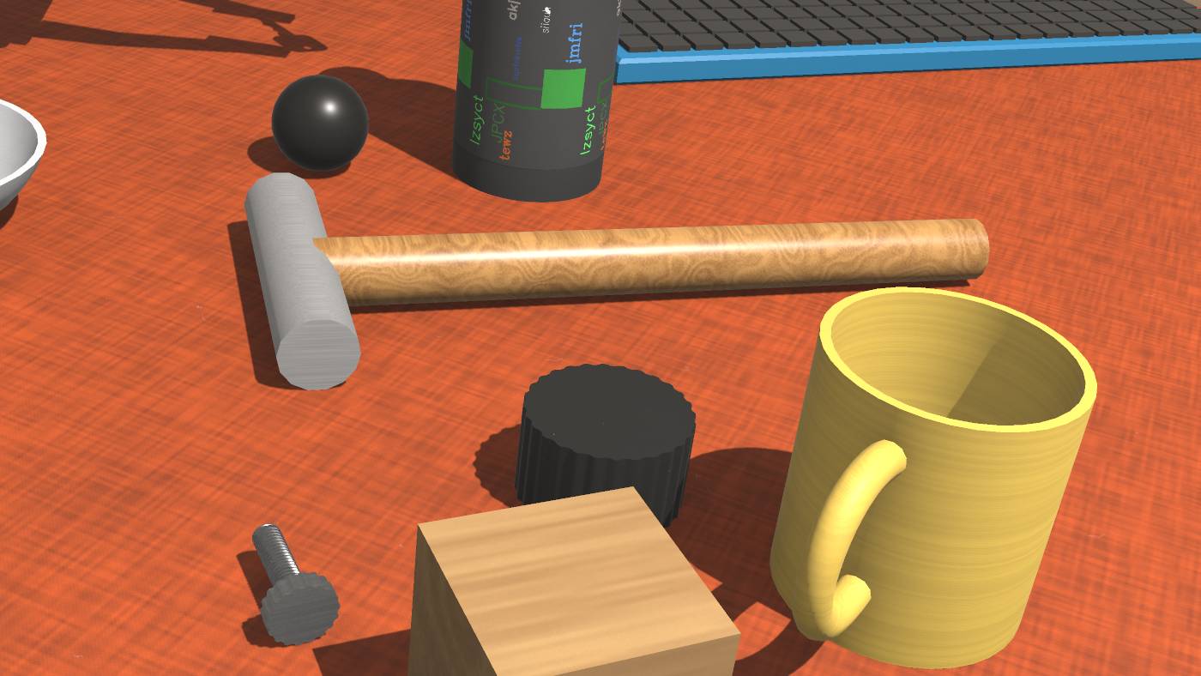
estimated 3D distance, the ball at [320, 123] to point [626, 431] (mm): 238
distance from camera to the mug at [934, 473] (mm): 371
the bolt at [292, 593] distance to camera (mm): 372
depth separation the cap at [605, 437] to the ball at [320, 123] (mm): 175
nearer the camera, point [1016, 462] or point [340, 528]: point [1016, 462]
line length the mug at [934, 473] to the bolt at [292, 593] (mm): 163
